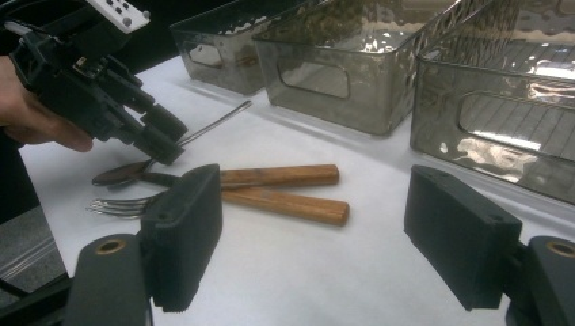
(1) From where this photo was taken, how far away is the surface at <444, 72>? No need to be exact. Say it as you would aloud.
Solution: Seven inches.
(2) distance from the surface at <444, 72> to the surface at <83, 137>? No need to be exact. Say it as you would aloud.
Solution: Twelve inches.
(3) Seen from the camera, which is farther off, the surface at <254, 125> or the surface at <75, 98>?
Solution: The surface at <254, 125>.
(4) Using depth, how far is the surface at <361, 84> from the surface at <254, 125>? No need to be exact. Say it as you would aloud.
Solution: Five inches.
